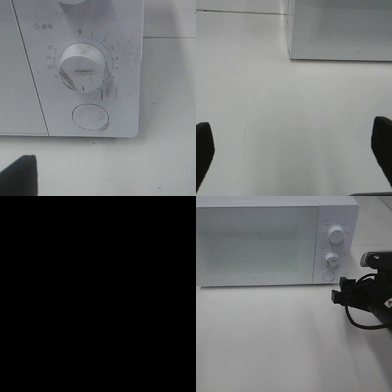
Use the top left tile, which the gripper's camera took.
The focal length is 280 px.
Edge to edge, the timer knob at (83,68) spans 3.6 cm.
